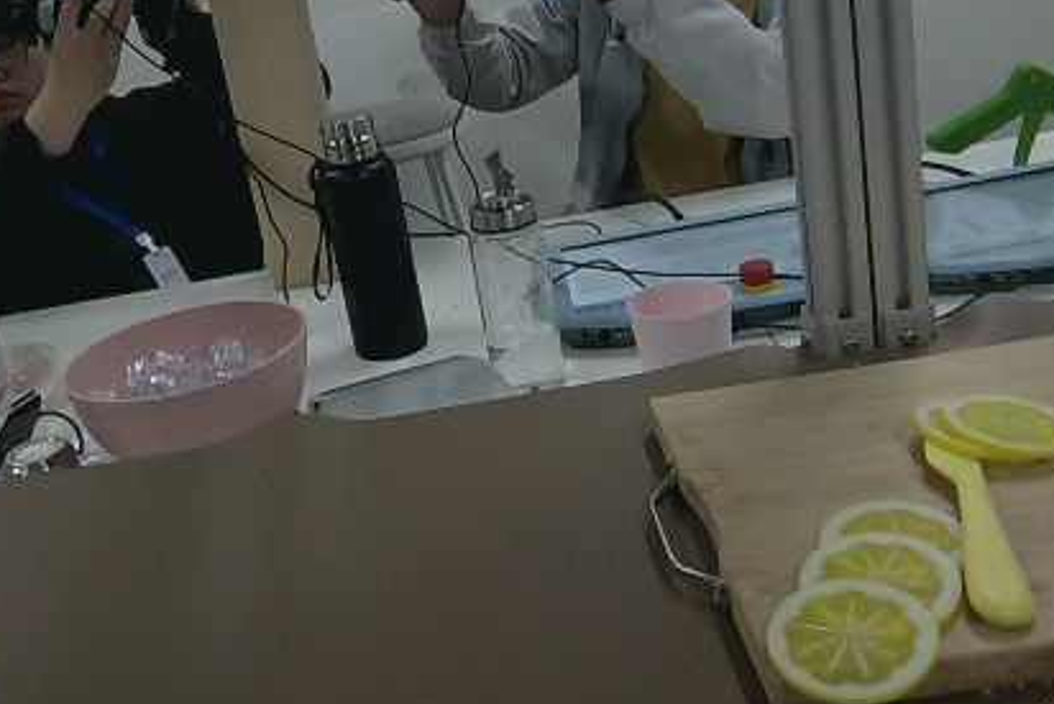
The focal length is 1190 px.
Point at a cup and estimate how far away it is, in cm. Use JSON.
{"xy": [679, 318], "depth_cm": 84.8}
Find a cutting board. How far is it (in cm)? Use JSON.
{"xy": [771, 454], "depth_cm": 57.2}
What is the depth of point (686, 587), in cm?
51.4
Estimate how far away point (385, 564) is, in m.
0.58
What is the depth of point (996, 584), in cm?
43.6
